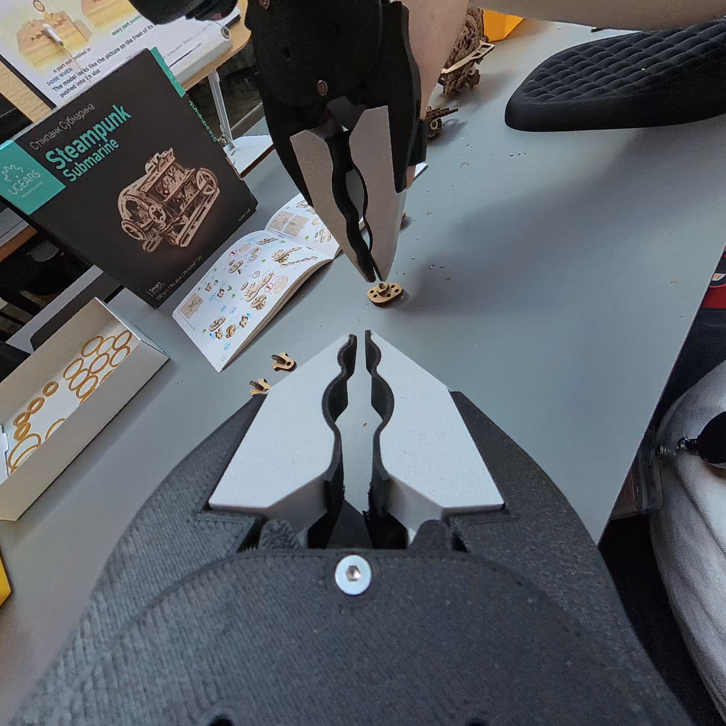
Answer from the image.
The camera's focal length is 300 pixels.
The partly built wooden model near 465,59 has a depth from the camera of 0.341 m.
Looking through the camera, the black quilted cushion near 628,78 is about 0.257 m away.
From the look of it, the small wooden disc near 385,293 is 0.245 m from the camera.
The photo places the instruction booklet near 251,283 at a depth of 0.312 m.
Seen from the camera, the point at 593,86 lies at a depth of 0.268 m.
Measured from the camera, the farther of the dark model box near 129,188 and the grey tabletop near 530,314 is the dark model box.
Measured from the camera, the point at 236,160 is 0.555 m away.
